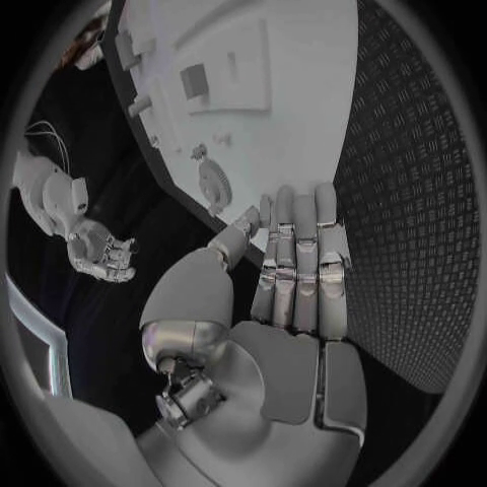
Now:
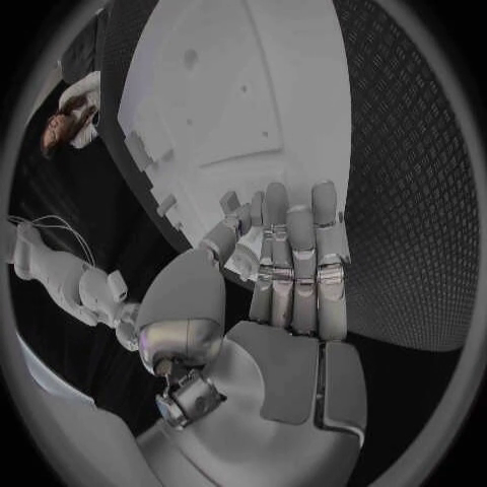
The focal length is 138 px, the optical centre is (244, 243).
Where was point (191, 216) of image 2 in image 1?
[165, 124]
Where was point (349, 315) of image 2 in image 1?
hidden
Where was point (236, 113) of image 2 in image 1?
out of view
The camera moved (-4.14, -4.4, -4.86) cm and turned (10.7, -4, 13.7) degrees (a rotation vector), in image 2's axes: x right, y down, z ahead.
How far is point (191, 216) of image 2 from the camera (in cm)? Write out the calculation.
In image 1: (165, 124)
Lens distortion: too large to triangulate
Estimated depth ≈ 24.9 cm
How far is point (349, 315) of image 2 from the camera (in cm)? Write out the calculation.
In image 1: hidden, so can't triangulate
Estimated depth ≈ 19.6 cm
